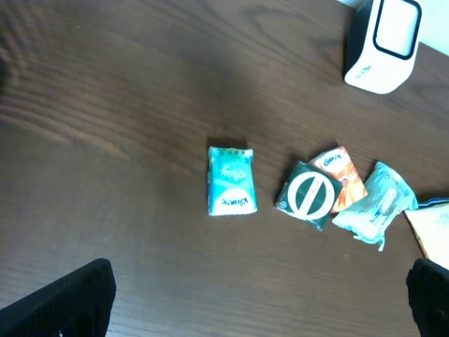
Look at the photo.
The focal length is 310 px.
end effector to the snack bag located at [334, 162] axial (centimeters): 28.3
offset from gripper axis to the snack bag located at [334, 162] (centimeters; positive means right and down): 9.6, 9.2
